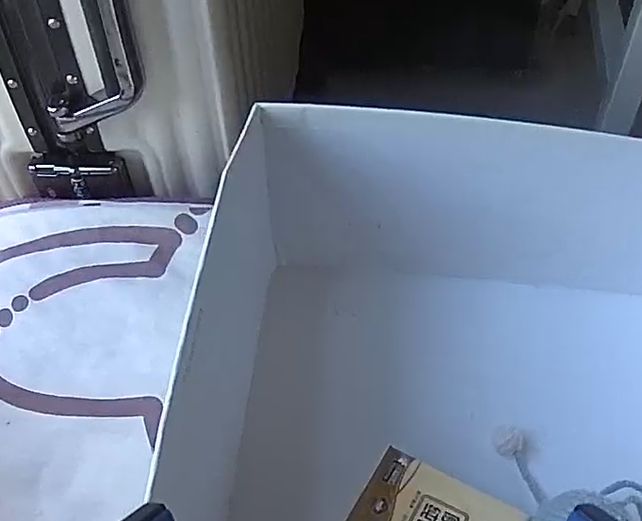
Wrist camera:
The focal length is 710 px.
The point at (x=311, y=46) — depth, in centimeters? 73.7 cm or so.
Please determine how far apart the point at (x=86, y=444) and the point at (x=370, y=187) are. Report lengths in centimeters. Around 19.6 cm, point to point.
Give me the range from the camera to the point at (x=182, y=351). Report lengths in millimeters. Approximately 232 mm.
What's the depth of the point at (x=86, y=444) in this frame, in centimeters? Maybe 34.5 cm.
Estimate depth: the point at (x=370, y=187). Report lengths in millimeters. Somewhere near 354 mm.
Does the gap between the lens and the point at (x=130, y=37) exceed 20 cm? Yes
